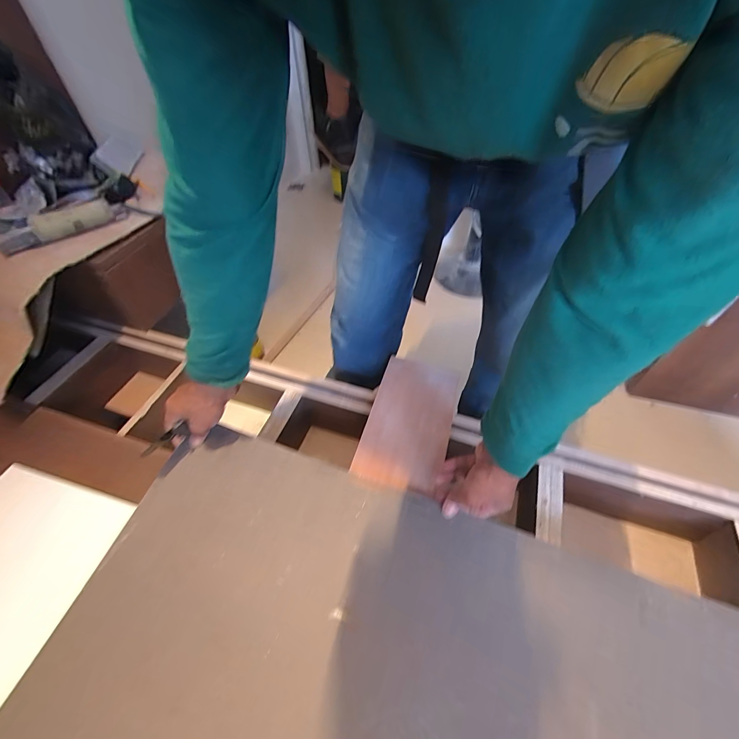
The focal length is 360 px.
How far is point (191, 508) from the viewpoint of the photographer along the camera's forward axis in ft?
1.750

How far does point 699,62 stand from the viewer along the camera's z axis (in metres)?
0.162

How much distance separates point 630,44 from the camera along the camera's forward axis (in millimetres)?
171

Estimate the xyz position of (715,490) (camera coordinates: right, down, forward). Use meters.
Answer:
(0.569, 0.199, 0.585)

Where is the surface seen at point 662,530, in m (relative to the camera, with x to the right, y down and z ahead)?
(0.545, 0.300, 0.661)

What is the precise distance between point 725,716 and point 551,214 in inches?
23.06

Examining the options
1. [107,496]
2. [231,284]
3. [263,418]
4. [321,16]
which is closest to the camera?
[321,16]

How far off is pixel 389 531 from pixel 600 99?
1.673ft

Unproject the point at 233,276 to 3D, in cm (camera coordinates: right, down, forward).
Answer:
(-14.4, -9.9, 37.5)

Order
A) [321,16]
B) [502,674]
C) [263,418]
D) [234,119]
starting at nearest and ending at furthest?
1. [321,16]
2. [234,119]
3. [502,674]
4. [263,418]

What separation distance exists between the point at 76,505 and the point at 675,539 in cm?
109.5

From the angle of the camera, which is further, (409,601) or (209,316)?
(409,601)

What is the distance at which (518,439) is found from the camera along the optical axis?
0.382 meters

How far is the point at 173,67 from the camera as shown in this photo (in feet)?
0.790

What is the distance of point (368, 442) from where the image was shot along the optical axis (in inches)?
24.26

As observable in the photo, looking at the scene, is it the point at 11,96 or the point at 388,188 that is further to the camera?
the point at 11,96

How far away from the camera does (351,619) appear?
1.499 feet

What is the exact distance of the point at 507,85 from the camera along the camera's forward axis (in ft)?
0.665

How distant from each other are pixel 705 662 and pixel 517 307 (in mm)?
473

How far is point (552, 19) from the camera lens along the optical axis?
16.8 cm

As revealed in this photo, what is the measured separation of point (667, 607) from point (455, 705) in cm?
29.3

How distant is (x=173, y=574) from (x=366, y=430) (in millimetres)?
347
